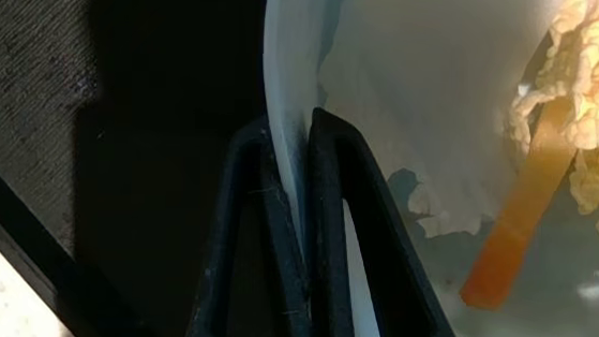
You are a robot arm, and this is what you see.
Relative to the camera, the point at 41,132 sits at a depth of 16.2 centimeters.
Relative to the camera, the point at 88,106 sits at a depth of 16.0 centimeters.
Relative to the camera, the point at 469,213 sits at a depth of 13.9 centimeters.
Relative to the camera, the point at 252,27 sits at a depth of 15.3 centimeters.
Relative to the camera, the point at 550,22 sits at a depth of 13.2 centimeters.
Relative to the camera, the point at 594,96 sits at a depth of 13.0 centimeters.
